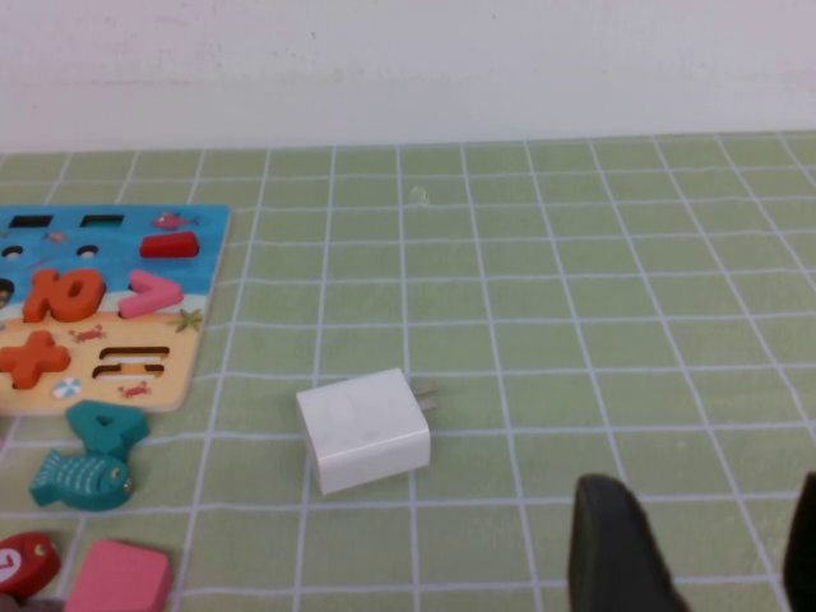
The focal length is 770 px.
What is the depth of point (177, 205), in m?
0.504
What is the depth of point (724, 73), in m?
0.550
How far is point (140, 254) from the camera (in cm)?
45.7
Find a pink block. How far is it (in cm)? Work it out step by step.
Pixel: (123, 579)
Edges: (78, 576), (172, 576)
Span in the image = 172 - 78 = 94 px
True span: about 3.5 cm
Distance = focal length * true span / span in the image = 770 * 3.5 / 94 = 28.7 cm
